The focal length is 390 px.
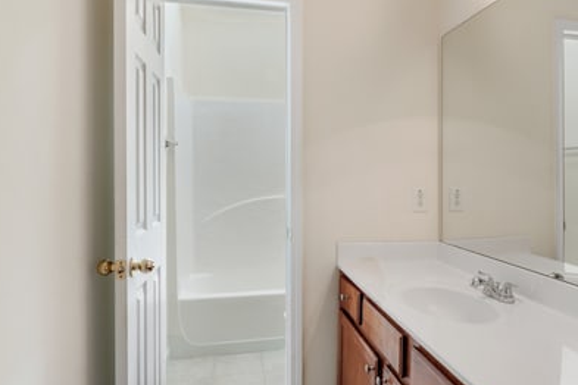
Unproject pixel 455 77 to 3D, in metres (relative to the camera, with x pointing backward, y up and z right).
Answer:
(-1.82, 0.57, 0.82)

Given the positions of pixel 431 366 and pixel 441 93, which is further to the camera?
pixel 441 93

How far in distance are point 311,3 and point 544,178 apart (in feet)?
4.24

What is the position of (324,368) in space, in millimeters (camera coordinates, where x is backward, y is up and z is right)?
(-1966, -854, 185)

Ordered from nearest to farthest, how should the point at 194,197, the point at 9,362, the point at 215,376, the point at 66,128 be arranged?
the point at 9,362 → the point at 66,128 → the point at 215,376 → the point at 194,197

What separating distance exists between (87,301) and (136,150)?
50 cm

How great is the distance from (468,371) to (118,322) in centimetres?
99

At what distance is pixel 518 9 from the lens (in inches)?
55.0

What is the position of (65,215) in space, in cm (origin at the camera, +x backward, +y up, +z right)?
(-115, -6, -60)

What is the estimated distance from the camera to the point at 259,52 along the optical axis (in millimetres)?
3198

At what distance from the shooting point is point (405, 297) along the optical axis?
144cm

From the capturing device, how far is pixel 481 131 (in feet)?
5.47

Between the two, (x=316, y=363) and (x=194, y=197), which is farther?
(x=194, y=197)

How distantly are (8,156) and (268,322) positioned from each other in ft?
7.29

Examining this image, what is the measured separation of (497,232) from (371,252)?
0.59 metres

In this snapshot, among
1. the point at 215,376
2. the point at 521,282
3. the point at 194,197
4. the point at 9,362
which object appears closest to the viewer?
the point at 9,362

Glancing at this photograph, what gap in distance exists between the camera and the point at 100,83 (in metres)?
1.43

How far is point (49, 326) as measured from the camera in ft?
3.50

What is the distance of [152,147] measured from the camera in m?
1.60

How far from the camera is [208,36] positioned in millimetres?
3131

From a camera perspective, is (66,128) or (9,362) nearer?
(9,362)

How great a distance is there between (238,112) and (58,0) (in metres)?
2.15

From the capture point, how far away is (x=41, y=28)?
0.98m
